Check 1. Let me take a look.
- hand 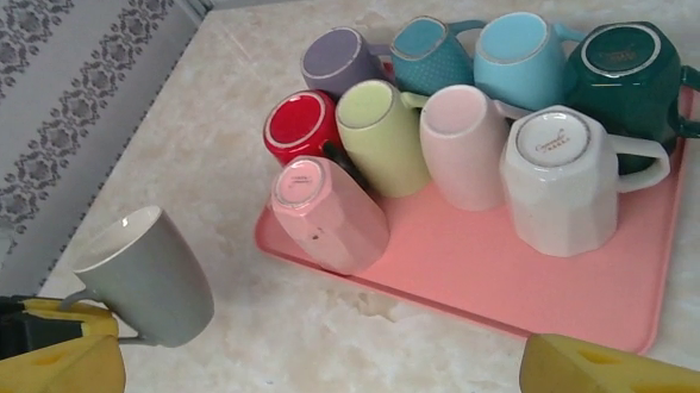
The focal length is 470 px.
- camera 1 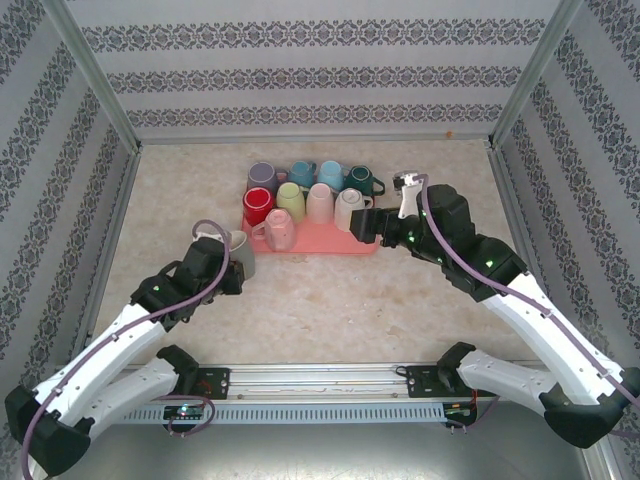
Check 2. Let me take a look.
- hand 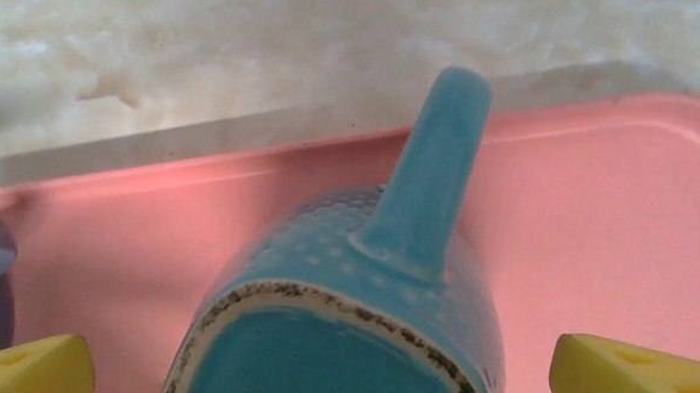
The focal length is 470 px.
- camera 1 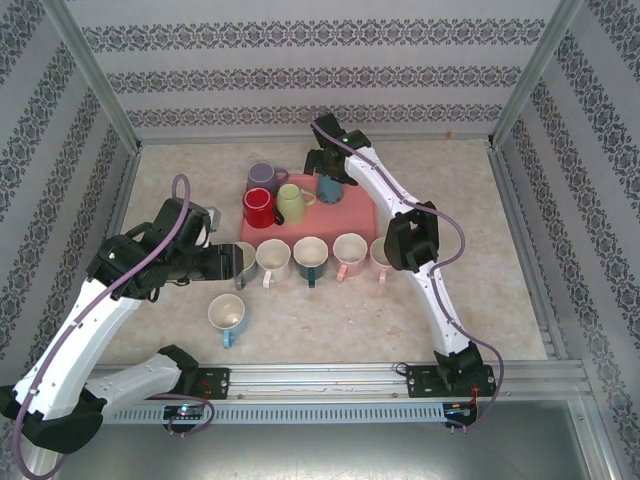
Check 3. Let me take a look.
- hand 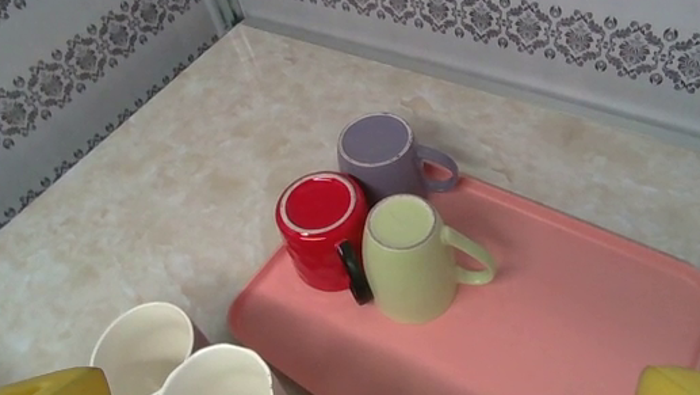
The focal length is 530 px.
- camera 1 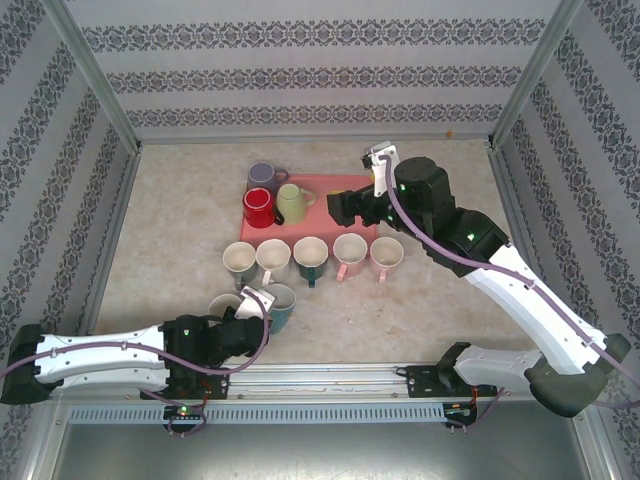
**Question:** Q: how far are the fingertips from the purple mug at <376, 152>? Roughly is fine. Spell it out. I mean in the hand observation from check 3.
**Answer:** Forty-two centimetres

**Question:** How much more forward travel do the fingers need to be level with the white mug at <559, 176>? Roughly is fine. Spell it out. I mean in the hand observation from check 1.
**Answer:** Twenty centimetres

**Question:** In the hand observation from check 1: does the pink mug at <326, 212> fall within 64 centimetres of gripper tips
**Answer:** Yes

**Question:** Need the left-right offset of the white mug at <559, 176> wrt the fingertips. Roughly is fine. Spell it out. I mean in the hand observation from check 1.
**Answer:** Sixteen centimetres to the right

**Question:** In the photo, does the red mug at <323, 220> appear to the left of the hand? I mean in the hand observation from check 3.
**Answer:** Yes

